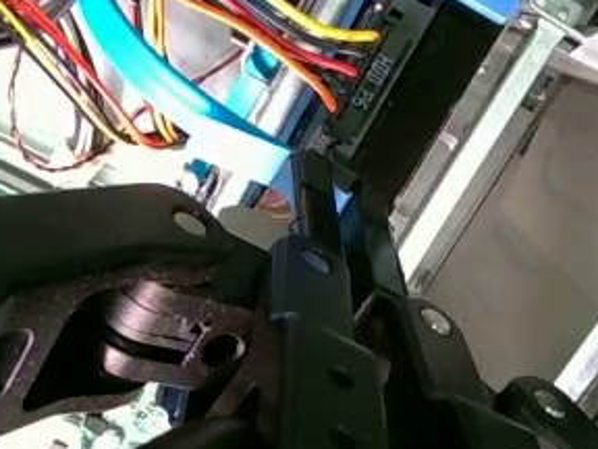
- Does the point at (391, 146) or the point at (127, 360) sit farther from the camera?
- The point at (391, 146).
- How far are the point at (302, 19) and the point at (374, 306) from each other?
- 5.8 cm.
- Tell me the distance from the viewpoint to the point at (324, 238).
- 13.0 cm.
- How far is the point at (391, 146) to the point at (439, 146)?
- 1.0 cm.
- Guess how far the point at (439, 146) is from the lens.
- 17.0 cm.
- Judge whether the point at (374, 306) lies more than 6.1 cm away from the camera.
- Yes.
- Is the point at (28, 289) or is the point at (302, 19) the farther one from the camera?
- The point at (302, 19).
